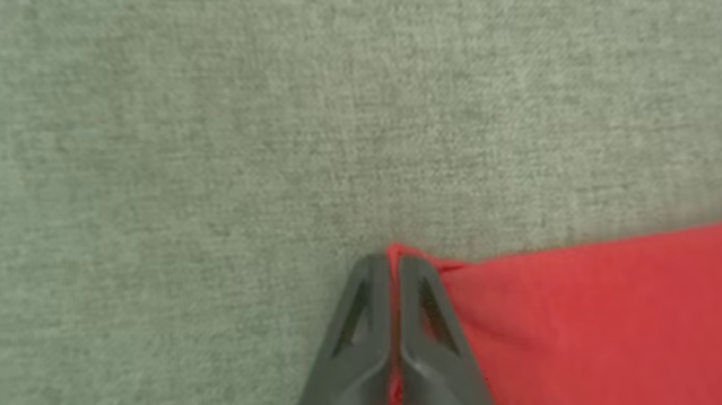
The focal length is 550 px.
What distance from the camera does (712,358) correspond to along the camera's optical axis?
101mm

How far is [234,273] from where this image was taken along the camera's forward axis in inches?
3.67

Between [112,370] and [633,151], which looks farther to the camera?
[633,151]

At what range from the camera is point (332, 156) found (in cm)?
9.8

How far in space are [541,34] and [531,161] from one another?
0.025 m

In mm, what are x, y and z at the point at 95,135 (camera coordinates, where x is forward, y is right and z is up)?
(93, -43, 11)

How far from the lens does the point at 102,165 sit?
92mm

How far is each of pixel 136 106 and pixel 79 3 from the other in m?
0.019

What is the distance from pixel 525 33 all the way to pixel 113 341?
93 millimetres

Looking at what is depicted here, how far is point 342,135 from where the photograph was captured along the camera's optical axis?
9.9 centimetres

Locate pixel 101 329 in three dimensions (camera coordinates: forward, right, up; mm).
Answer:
(89, -42, -21)

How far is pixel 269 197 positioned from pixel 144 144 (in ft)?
0.073

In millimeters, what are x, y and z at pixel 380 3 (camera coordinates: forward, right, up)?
(104, 4, 36)

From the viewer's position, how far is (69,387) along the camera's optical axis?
87 mm

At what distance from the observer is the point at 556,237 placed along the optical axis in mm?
104

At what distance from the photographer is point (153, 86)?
9.5 centimetres

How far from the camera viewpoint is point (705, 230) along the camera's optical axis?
107 millimetres
